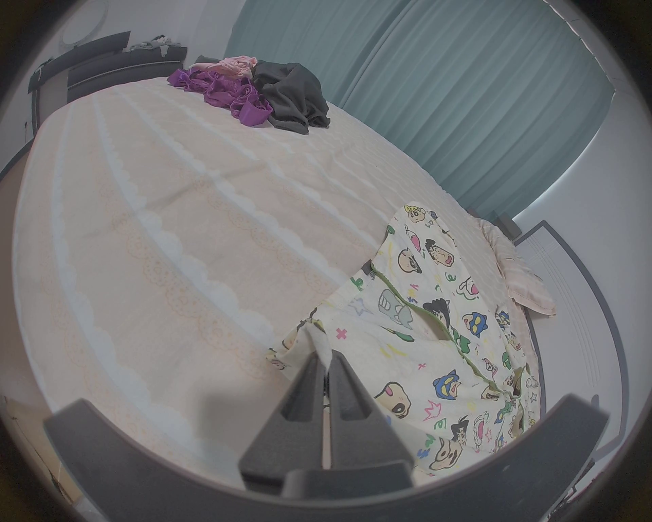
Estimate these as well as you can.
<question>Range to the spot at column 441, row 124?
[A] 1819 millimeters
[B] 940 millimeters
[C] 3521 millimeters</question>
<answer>[B] 940 millimeters</answer>
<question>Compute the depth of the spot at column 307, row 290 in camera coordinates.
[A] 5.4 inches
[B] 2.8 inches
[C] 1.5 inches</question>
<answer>[A] 5.4 inches</answer>
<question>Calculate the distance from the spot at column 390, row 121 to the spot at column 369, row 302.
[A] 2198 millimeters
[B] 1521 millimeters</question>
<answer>[B] 1521 millimeters</answer>
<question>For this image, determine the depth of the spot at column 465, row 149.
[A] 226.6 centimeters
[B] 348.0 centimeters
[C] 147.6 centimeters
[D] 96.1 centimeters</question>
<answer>[D] 96.1 centimeters</answer>
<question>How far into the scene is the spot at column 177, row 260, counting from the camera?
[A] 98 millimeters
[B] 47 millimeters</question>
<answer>[A] 98 millimeters</answer>
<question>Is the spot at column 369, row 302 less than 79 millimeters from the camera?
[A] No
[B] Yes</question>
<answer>[A] No</answer>
